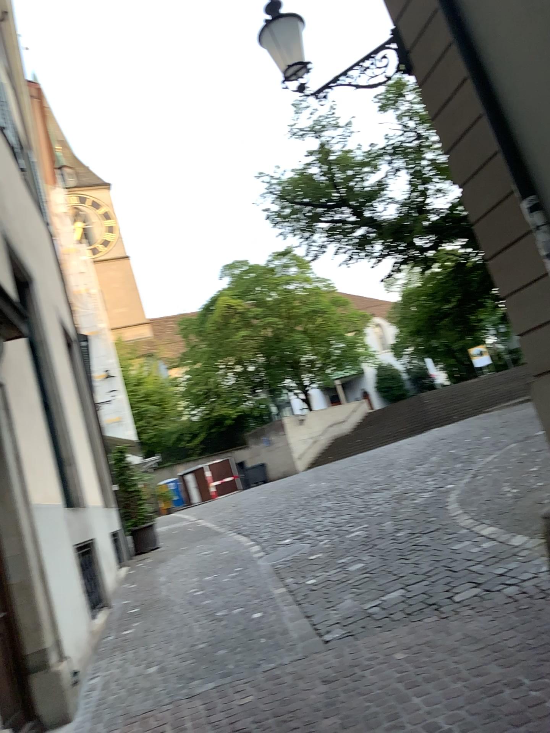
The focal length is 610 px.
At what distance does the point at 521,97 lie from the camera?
385 cm

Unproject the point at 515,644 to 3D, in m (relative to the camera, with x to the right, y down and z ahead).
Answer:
(1.35, 1.58, 3.44)

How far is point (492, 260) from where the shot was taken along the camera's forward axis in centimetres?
470

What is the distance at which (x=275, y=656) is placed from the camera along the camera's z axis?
4262 millimetres

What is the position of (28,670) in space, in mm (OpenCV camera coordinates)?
(-1702, 2104, 4203)

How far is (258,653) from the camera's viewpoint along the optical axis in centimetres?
438

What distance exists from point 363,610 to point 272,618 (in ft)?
2.52

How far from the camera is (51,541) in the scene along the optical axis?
4.73 metres

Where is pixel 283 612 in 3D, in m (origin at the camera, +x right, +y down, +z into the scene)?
(0.06, 2.03, 4.98)

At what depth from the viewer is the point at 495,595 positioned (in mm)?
4250

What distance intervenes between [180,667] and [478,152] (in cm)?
436

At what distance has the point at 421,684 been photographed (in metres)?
3.27

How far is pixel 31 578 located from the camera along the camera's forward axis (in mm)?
4402

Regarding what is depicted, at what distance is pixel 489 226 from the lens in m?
4.59
